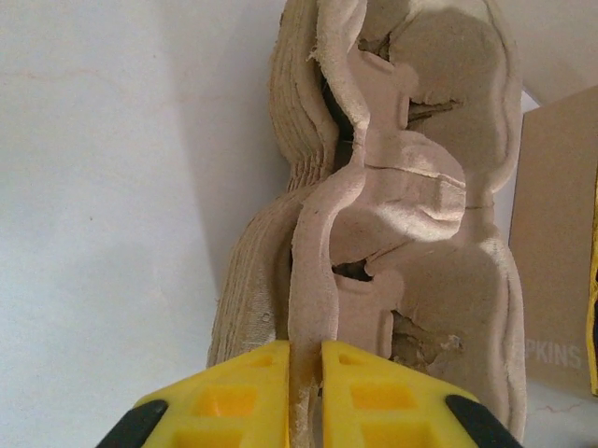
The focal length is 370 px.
Looking through the camera, pixel <163, 178> is about 16 cm away.
The distance from the camera to the brown box at <551, 280> comes out to 23 cm.
From the brown box at <551, 280> to the top moulded-pulp cup carrier at <402, 187> it is 17 cm.
Pixel <576, 101> appears at a camera distance of 26 cm.
Between pixel <381, 384> and pixel <500, 154>, the distance is 11 cm.
The vector from pixel <159, 94> to pixel <480, 233> has a length of 15 cm.
The 3D distance between pixel <576, 101> and pixel <163, 178> comes to 28 cm.
